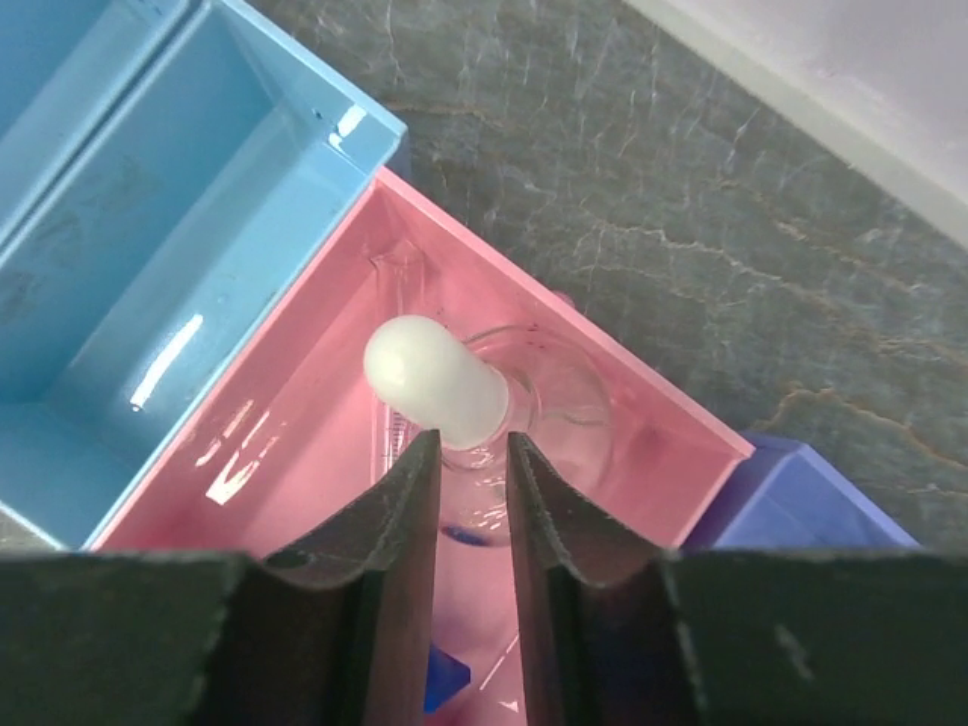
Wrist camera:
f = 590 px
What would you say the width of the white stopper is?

2.6 cm

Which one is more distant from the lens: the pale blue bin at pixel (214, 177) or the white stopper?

the pale blue bin

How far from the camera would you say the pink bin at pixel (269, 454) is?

24.6 cm

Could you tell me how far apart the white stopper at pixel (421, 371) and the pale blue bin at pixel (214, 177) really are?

14.8 cm

